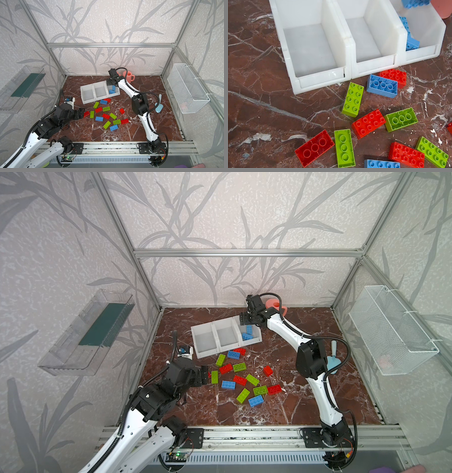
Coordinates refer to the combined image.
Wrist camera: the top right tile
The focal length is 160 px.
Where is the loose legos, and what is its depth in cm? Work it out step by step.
Position in the image: (368, 123)
Edge pixels: (355, 131), (382, 115)
Size in the image = sqrt((382 - 355)**2 + (131 - 115)**2) = 31 px
True size ~ 6.4 cm
Distance = focal length * true size / size in the image = 160 * 6.4 / 31 = 33.0 cm
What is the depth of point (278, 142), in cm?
29.3
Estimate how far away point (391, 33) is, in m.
0.35
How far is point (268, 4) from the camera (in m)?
0.40
